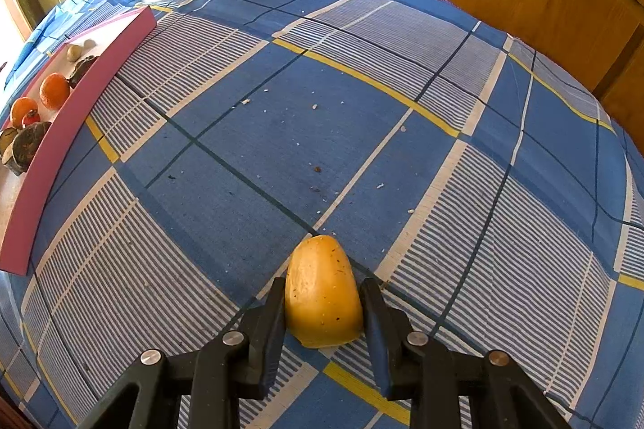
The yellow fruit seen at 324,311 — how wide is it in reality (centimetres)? The yellow fruit seen at 324,311 is approximately 2.8 centimetres in width.
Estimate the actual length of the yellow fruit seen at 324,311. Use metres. A ruler laid along the yellow fruit seen at 324,311 would read about 0.045 metres.
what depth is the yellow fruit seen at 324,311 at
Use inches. The range from the camera to the yellow fruit seen at 324,311 is 3.8 inches.
